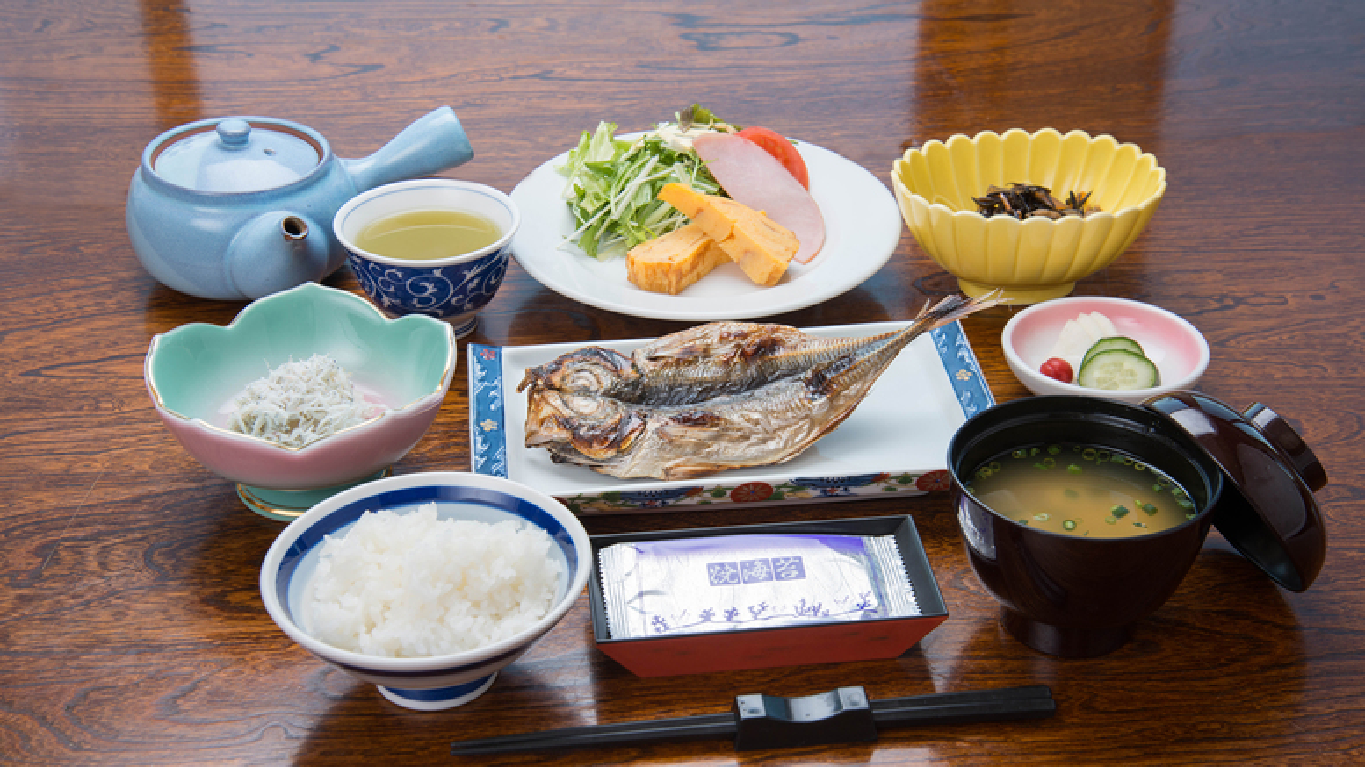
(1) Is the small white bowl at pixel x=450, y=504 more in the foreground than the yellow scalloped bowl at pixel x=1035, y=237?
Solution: Yes
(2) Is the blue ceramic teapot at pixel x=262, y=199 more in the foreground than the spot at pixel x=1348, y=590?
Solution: No
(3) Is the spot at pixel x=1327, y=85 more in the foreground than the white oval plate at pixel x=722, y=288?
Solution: No
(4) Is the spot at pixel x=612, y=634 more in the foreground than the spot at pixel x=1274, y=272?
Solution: Yes
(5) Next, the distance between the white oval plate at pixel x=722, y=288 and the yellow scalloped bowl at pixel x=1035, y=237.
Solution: 15.6 centimeters
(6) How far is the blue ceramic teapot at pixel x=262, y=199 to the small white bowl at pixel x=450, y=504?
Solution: 23.6 centimeters
